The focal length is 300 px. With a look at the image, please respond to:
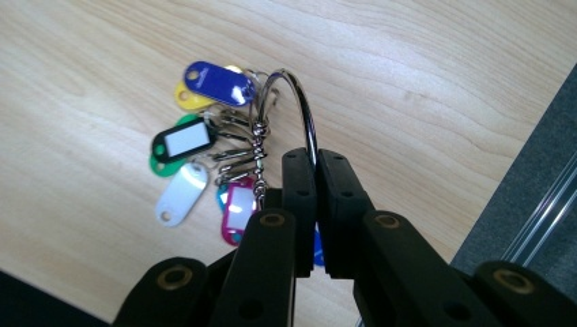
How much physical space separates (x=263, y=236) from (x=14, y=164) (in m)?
0.216

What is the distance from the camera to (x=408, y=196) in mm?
205

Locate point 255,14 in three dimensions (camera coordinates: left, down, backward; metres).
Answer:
(0.021, -0.096, -0.190)

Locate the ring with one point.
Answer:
[302, 113]

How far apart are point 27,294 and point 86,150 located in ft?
0.377

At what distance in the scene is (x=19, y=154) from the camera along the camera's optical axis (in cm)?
19.4

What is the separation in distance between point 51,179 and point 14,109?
0.050 m

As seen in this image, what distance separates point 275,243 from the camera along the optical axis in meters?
0.066

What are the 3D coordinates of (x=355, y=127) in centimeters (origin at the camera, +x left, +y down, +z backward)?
(-4.6, -2.4, -20.0)

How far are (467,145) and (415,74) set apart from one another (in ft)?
0.201

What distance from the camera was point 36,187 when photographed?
196 mm

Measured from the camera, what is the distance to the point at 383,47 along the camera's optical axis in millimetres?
195

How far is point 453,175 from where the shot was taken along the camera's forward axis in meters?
0.205

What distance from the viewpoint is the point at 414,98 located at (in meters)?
0.199

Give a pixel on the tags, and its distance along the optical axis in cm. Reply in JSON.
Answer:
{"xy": [204, 139], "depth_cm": 18.7}

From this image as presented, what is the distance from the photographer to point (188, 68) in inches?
7.42
